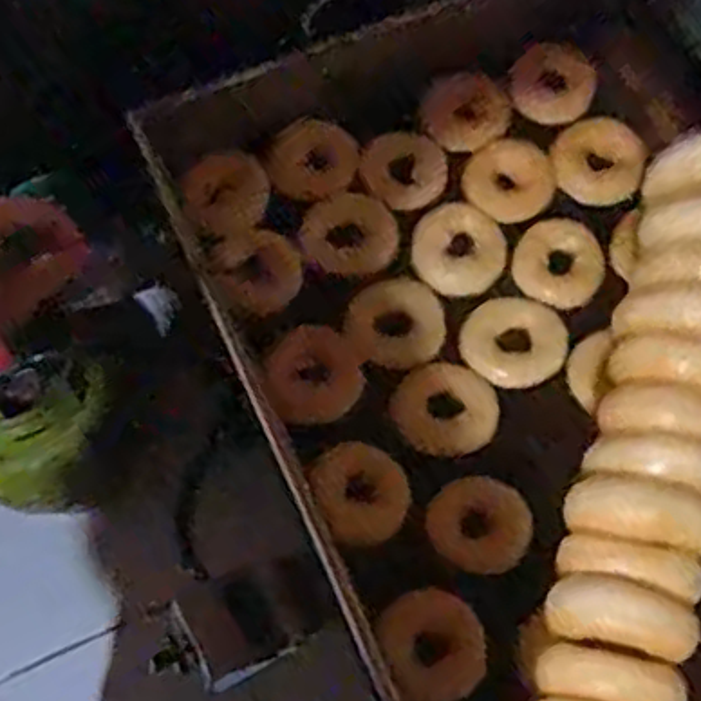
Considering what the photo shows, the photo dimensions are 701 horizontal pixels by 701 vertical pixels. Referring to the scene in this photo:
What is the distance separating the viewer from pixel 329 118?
3.491 ft

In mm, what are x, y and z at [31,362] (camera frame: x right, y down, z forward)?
(-446, 16, 1404)

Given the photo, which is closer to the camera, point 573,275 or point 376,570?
point 376,570

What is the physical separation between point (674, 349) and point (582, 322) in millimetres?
289

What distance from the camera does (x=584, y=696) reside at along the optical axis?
0.613 metres

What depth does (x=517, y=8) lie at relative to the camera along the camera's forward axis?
1060mm

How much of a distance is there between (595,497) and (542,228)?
1.355 ft

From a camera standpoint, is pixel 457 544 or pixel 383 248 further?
pixel 383 248

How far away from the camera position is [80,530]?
1588 millimetres

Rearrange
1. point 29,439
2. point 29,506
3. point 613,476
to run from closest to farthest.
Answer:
point 613,476 → point 29,439 → point 29,506

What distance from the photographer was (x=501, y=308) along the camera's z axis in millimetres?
961

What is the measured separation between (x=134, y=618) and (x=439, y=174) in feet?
3.096

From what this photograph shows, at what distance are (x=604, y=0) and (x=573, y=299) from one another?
31.6 centimetres

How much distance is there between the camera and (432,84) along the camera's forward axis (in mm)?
1078

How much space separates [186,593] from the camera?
5.303 ft

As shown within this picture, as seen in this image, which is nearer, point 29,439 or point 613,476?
point 613,476

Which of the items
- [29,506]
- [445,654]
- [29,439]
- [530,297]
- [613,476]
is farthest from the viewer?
[29,506]

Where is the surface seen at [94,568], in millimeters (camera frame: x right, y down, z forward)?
(-412, 351, 1606)

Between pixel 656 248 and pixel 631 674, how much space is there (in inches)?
11.08

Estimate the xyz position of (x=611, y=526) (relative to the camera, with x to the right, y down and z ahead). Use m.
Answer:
(0.163, 0.111, 0.643)

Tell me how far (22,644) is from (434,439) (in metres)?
0.972

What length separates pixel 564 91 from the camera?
1.084 metres

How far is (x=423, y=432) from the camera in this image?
0.919 m
